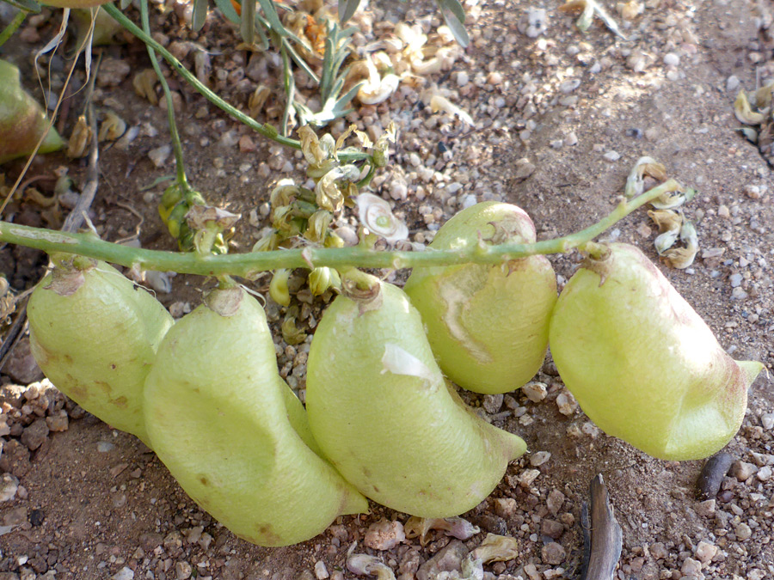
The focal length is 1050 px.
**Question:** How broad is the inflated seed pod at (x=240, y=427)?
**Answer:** ~0.7 in

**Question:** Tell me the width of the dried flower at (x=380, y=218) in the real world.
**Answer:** ~0.2 in

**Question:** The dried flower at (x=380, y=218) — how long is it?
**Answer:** ~0.4 in

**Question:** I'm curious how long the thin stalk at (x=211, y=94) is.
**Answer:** ~1.9 in

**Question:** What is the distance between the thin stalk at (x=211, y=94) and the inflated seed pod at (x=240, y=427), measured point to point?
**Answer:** ~2.3 in

